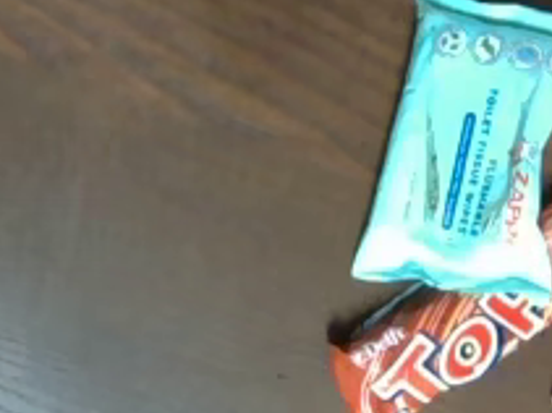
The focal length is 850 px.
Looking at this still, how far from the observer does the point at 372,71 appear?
37.9 cm

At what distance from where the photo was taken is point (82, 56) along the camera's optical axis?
1.174ft

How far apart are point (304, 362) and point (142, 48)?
0.15 metres

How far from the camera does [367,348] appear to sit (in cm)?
35.9

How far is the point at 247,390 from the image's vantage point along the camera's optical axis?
37.0 centimetres

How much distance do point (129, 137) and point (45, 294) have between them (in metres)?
0.07

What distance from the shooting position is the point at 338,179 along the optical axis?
1.235ft

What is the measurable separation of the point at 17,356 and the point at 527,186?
222 millimetres

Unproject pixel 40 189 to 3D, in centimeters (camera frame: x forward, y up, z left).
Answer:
(35.5, 0.7, 9.8)

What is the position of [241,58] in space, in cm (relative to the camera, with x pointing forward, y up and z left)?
(36.9, 6.3, 1.5)

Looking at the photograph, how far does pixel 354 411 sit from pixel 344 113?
131 mm

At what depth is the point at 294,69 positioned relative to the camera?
1.223 ft

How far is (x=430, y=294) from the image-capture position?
0.36 meters

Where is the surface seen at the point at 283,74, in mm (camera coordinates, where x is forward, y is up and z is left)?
(372, 57, -3)

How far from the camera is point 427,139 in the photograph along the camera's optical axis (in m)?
0.36

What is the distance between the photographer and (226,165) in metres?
0.37

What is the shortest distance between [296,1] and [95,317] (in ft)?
0.53

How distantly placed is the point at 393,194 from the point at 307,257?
4.8 centimetres
